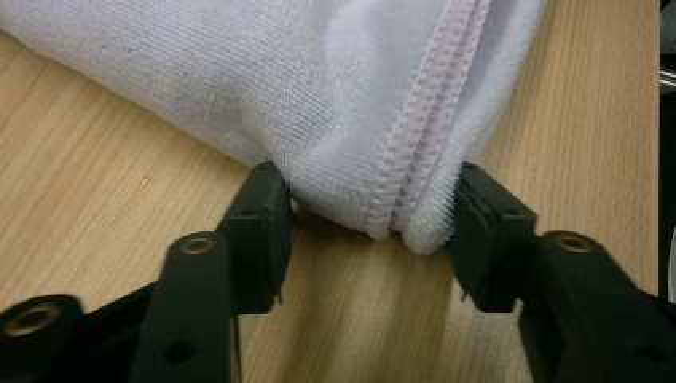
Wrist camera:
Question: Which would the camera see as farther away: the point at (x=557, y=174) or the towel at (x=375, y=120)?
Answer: The point at (x=557, y=174).

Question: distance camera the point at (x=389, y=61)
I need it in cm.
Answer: 9.0 cm.

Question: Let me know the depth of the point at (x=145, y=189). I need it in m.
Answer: 0.116 m.

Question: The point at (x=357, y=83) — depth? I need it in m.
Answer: 0.091 m.

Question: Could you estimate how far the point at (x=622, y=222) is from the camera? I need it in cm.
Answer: 11.1 cm.

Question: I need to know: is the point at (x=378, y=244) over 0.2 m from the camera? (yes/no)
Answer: No.

